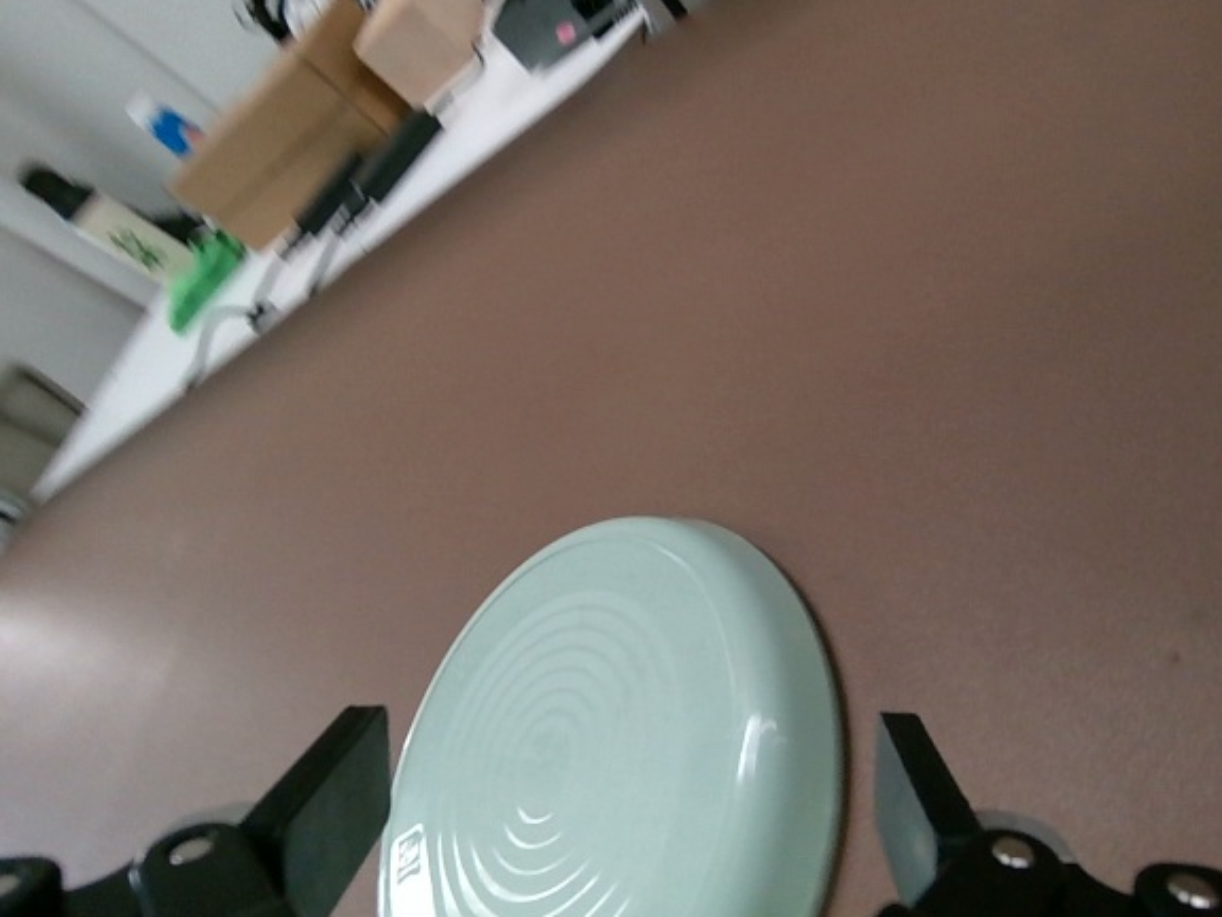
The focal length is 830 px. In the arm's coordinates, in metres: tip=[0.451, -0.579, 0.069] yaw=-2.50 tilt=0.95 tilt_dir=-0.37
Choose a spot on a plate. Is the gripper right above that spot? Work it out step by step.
Plate: pixel (624, 748)
Where the gripper would land: (807, 794)
Gap right in the image ≈ -0.055 m
Gap up in the image ≈ 0.020 m
Image right, in the arm's axes = (cos(yaw), sin(yaw)) = (cos(-2.50), sin(-2.50)) = (-0.801, -0.598)
Image up, in the arm's axes = (-sin(yaw), cos(yaw)) = (0.598, -0.801)
Move = gap right · image right + gap up · image up = -0.055 · (-0.801, -0.598) + 0.020 · (0.598, -0.801) = (0.056, 0.017) m
Target = tip + move = (0.451, -0.579) + (0.056, 0.017) = (0.507, -0.562) m
Distance to move = √(0.056² + 0.017²) = 0.059 m
Lined up (within 0.02 m)? 0.059 ≥ 0.02, so no
